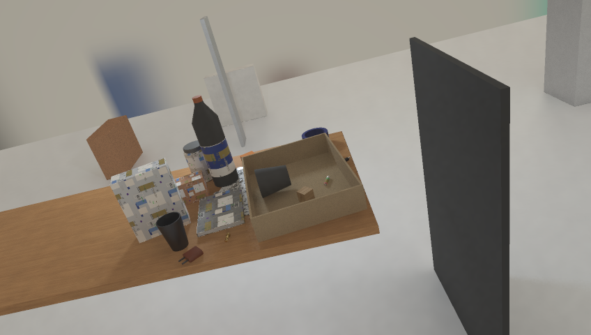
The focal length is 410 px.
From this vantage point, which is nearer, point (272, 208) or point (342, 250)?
point (272, 208)

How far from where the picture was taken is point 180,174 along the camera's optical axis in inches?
61.98

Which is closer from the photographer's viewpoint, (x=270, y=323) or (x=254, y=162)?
(x=254, y=162)

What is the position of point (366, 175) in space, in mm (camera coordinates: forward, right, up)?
(2833, 499, -56)

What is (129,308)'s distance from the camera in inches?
86.31

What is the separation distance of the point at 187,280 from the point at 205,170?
1.097 meters

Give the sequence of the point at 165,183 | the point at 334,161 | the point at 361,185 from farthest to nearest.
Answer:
the point at 334,161 > the point at 165,183 > the point at 361,185

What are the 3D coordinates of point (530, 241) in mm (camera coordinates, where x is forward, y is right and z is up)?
(1929, 1119, -353)

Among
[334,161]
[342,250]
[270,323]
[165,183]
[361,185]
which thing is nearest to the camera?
[361,185]

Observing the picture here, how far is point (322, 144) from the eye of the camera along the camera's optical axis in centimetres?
140.8

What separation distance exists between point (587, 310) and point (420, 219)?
86.9 centimetres

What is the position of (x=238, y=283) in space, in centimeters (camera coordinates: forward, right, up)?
(216.2, -30.3, -61.5)

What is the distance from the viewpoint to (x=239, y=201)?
1243 millimetres

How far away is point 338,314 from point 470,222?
2.721 ft

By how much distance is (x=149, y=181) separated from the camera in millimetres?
1138

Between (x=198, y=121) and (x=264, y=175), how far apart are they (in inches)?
11.19

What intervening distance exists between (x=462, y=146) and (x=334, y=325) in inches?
39.97

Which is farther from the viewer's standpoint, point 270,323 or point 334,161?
point 270,323

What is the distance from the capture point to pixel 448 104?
119.0cm

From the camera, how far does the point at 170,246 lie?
3.647ft

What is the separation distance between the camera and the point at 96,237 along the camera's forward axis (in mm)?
1288

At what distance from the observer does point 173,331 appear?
6.450 ft

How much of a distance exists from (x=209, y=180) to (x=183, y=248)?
376 mm
